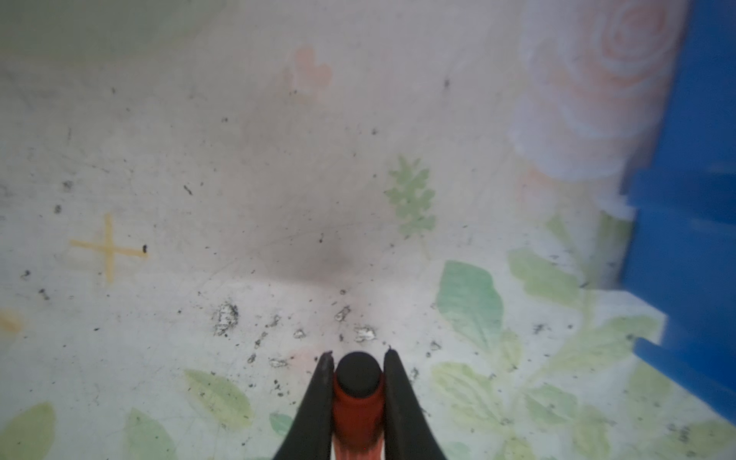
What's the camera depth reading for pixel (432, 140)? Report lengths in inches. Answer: 4.4 inches
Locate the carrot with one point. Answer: I can't answer that: there isn't a carrot in the photo.
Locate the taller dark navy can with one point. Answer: I can't answer that: there isn't a taller dark navy can in the photo.
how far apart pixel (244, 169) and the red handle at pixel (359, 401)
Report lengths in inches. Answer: 3.7 inches
